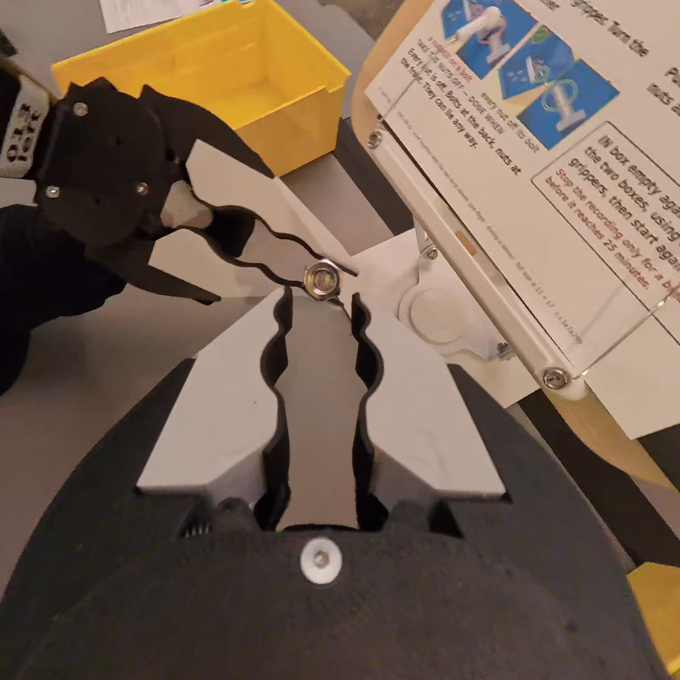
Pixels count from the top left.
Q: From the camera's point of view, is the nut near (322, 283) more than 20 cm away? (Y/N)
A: N
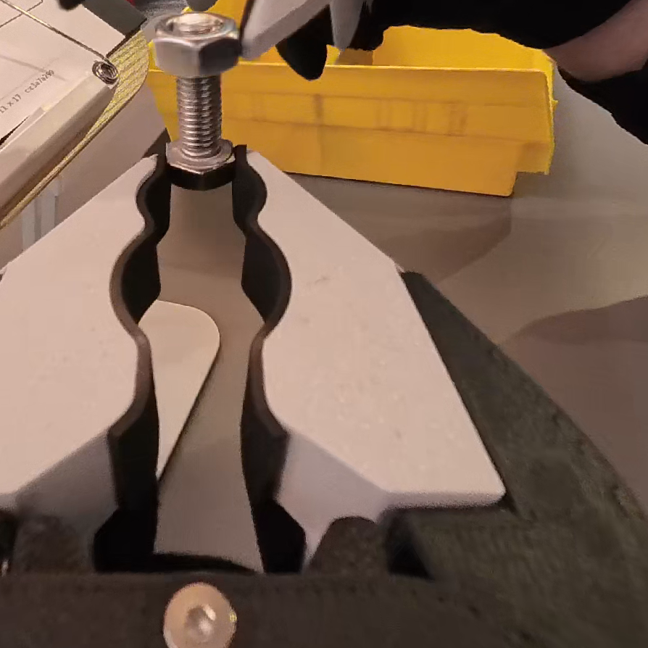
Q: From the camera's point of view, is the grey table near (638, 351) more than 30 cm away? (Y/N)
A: Y
